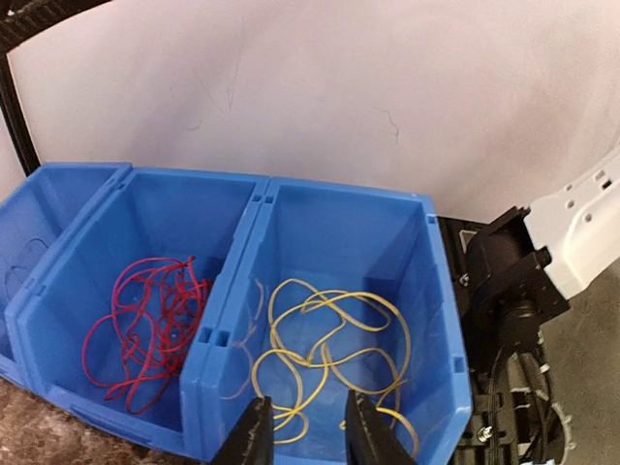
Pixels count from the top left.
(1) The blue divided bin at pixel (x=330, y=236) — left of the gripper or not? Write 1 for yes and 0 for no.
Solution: 0
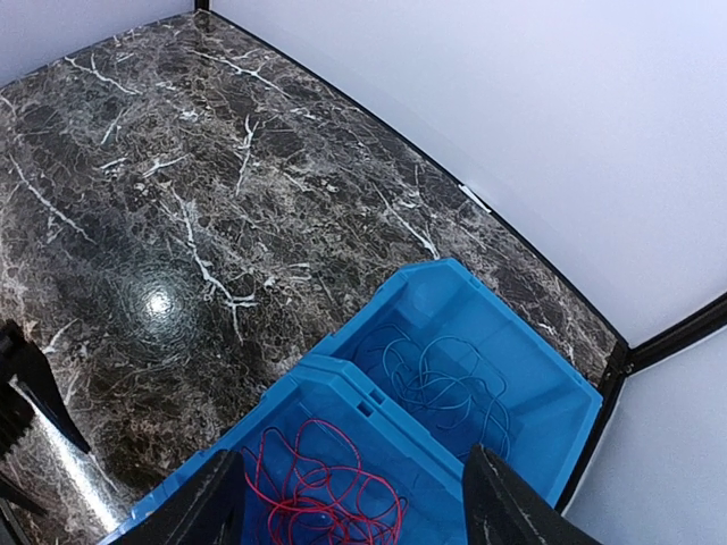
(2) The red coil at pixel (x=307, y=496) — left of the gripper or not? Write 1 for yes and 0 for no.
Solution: 1
